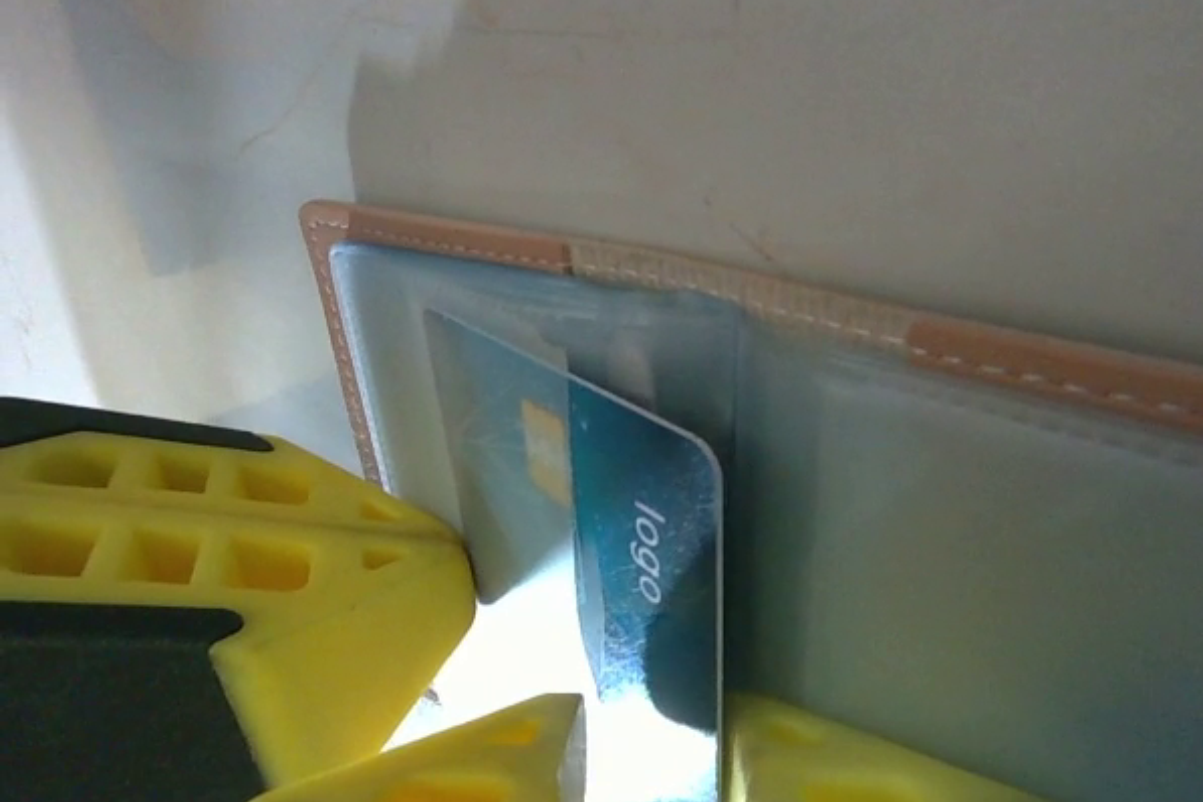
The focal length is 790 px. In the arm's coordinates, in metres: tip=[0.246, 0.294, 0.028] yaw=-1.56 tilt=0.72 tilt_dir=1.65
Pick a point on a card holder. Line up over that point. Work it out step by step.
Card holder: at (1010, 543)
Spot straight below the gripper: (652, 730)
Error right in the picture ≈ 0.029 m
Error up in the picture ≈ 0.036 m
Picture right, in the arm's axes = (cos(yaw), sin(yaw)) = (cos(-1.56), sin(-1.56)) = (0.011, -1.000)
Picture up, in the arm's axes = (-sin(yaw), cos(yaw)) = (1.000, 0.011)
Move = error right × picture right + error up × picture up = 0.029 × (0.011, -1.000) + 0.036 × (1.000, 0.011) = (0.036, -0.029) m
Target = tip + move = (0.246, 0.294) + (0.036, -0.029) = (0.282, 0.265) m
Distance to move = √(0.036² + (-0.029)²) = 0.046 m
Already lined up (within 0.02 m)? 0.046 ≥ 0.02, so no
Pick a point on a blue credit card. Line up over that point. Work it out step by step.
Blue credit card: at (633, 478)
Spot straight below the gripper: (652, 730)
Error right in the picture ≈ -0.004 m
Error up in the picture ≈ 0.033 m
Picture right, in the arm's axes = (cos(yaw), sin(yaw)) = (cos(-1.56), sin(-1.56)) = (0.011, -1.000)
Picture up, in the arm's axes = (-sin(yaw), cos(yaw)) = (1.000, 0.011)
Move = error right × picture right + error up × picture up = -0.004 × (0.011, -1.000) + 0.033 × (1.000, 0.011) = (0.033, 0.004) m
Target = tip + move = (0.246, 0.294) + (0.033, 0.004) = (0.279, 0.298) m
Distance to move = √(0.033² + 0.004²) = 0.033 m
Already lined up (within 0.02 m)? 0.033 ≥ 0.02, so no
